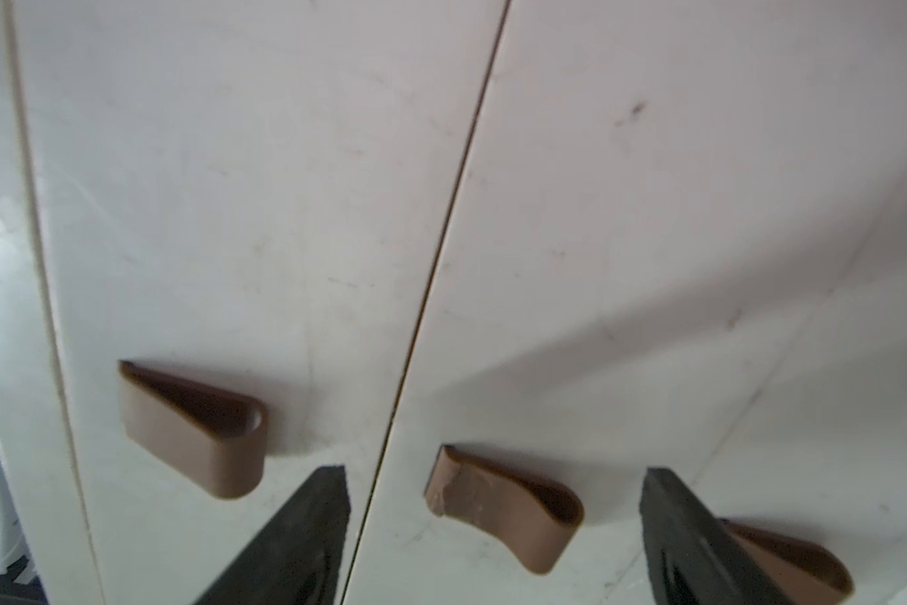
**In the wrist cam, what up/down offset separates the end effector's pointing axis from the brown drawer handle at column 518, row 506?**
down by 15mm

**Compute the distance along the gripper's forward axis from the finger tips to the brown drawer handle at column 518, row 506.**
9mm

**For the brown drawer handle at column 518, row 506, what's the left/right correction for the gripper?**
right by 6mm

